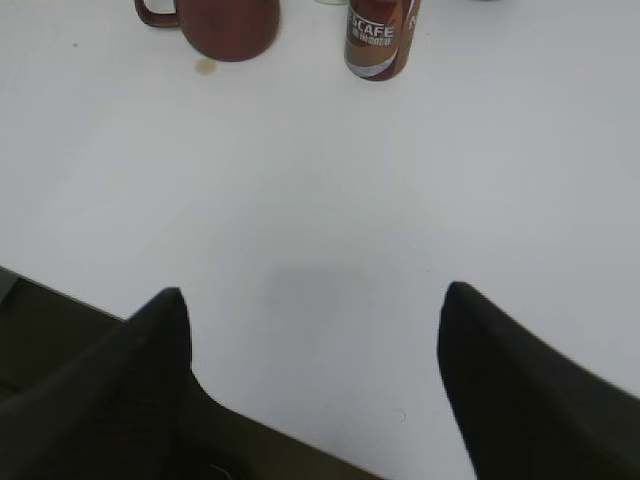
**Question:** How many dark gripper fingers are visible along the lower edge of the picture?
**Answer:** Two

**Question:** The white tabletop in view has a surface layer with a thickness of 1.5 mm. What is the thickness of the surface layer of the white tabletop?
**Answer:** The surface layer of the white tabletop is 1.5 mm thick.

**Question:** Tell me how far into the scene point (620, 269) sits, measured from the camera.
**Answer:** That's 35.7 centimetres.

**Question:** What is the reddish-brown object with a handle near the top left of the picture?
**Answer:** A mug

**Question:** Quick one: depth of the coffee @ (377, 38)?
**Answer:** 39.0 centimetres, roughly.

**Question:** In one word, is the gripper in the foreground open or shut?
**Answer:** Open

